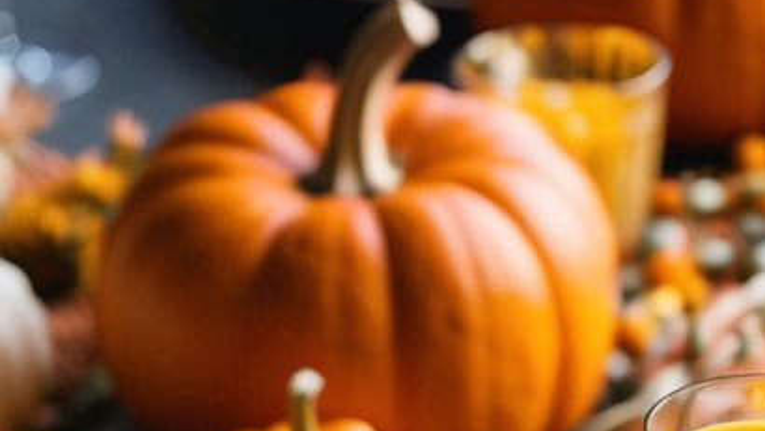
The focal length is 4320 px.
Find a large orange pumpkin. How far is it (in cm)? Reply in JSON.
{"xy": [364, 267], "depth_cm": 147.1}
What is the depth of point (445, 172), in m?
1.50
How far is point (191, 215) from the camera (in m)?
1.49
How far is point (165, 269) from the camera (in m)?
1.49
